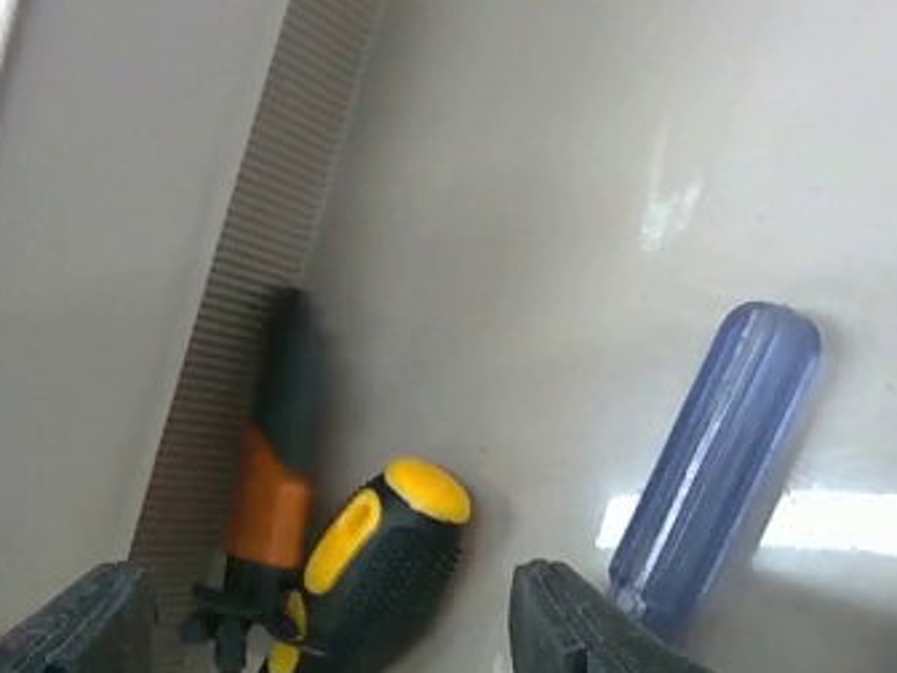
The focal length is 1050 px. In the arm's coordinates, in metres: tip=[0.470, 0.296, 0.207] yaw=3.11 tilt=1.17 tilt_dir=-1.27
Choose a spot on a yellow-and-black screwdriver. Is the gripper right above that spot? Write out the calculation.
Yellow-and-black screwdriver: at (337, 618)
Where the gripper would land: (528, 598)
Error right in the image ≈ -0.026 m
Error up in the image ≈ -0.003 m
Image right, in the arm's axes = (cos(yaw), sin(yaw)) = (cos(3.11), sin(3.11)) = (-1.000, 0.032)
Image up, in the arm's axes = (-sin(yaw), cos(yaw)) = (-0.032, -1.000)
Move = error right × image right + error up × image up = -0.026 × (-1.000, 0.032) + (-0.003) × (-0.032, -1.000) = (0.026, 0.002) m
New position = tip + move = (0.470, 0.296) + (0.026, 0.002) = (0.496, 0.298) m
Distance to move = √(0.026² + 0.002²) = 0.026 m
Lined up (within 0.02 m)? 0.026 ≥ 0.02, so no
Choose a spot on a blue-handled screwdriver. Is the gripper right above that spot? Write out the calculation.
Blue-handled screwdriver: at (711, 458)
Where the gripper would land: (528, 598)
Error right in the image ≈ 0.040 m
Error up in the image ≈ 0.020 m
Image right, in the arm's axes = (cos(yaw), sin(yaw)) = (cos(3.11), sin(3.11)) = (-1.000, 0.032)
Image up, in the arm's axes = (-sin(yaw), cos(yaw)) = (-0.032, -1.000)
Move = error right × image right + error up × image up = 0.040 × (-1.000, 0.032) + 0.020 × (-0.032, -1.000) = (-0.041, -0.019) m
New position = tip + move = (0.470, 0.296) + (-0.041, -0.019) = (0.429, 0.277) m
Distance to move = √((-0.041)² + (-0.019)²) = 0.045 m
Lined up (within 0.02 m)? 0.045 ≥ 0.02, so no
